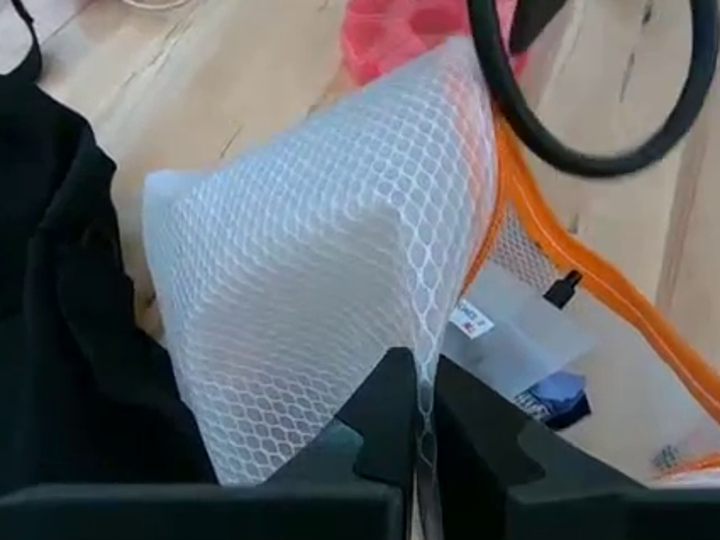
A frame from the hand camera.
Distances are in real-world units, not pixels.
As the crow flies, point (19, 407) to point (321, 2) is 34.8 cm.
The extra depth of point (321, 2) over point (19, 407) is 22.0 cm.
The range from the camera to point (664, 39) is 37.2 cm.
